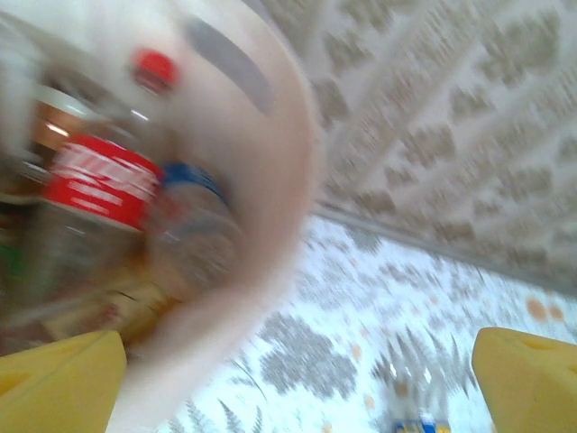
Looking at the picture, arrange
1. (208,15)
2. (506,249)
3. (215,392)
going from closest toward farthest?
1. (208,15)
2. (215,392)
3. (506,249)

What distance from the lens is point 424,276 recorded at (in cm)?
52.8

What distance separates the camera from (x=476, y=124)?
385 mm

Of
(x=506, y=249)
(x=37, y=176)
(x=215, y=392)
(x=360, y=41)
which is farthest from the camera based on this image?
(x=506, y=249)

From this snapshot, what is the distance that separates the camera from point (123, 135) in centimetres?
23.8

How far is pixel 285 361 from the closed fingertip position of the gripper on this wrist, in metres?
0.344

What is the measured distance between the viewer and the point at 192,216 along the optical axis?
0.229 metres

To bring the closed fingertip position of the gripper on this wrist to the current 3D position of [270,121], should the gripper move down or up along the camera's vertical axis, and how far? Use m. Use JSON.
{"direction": "up", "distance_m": 0.098}

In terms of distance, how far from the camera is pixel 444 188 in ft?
1.569

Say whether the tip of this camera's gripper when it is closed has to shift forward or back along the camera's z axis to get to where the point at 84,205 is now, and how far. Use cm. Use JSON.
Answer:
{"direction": "forward", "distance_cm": 12.1}

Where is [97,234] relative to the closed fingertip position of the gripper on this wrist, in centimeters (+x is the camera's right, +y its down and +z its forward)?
(-12.8, -2.3, 13.4)

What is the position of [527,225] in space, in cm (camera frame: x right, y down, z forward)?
(34.7, 1.2, 51.1)

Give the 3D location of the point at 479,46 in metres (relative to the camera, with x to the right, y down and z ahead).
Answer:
(0.170, -0.155, 0.315)

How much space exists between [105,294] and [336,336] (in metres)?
0.282

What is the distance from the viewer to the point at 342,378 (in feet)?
1.377

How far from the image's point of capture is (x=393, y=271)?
20.31 inches

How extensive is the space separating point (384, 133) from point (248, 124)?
0.217 m

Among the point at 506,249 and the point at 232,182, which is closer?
the point at 232,182

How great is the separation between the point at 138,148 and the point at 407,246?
0.422 meters

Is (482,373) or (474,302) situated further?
(474,302)

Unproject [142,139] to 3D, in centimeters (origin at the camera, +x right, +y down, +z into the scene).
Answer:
(-11.4, -5.9, 26.7)

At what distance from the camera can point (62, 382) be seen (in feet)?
0.234

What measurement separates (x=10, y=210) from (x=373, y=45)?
34.5cm

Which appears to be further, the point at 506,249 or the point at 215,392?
the point at 506,249

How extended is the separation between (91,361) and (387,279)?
18.36 inches

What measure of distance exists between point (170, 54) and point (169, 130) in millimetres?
67

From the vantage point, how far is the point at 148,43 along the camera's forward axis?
0.259m
